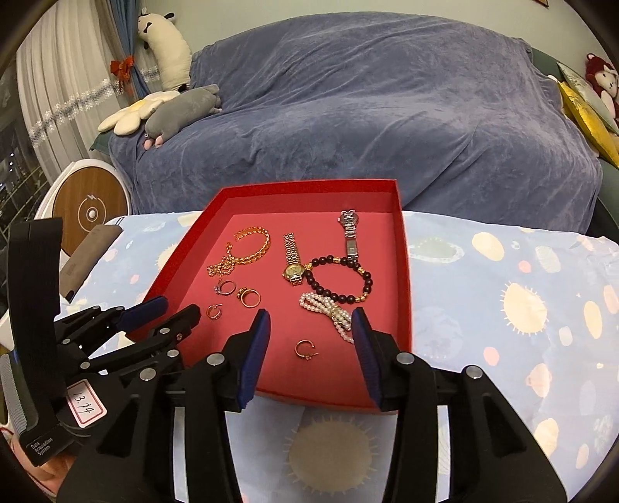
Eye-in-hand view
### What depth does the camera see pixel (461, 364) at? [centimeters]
15.3 cm.

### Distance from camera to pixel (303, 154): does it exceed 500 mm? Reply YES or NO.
YES.

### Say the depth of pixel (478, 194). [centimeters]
57.8 cm.

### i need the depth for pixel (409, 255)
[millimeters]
243 mm.

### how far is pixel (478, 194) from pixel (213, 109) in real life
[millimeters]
1255 mm.

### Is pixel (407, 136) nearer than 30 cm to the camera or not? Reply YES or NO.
NO.

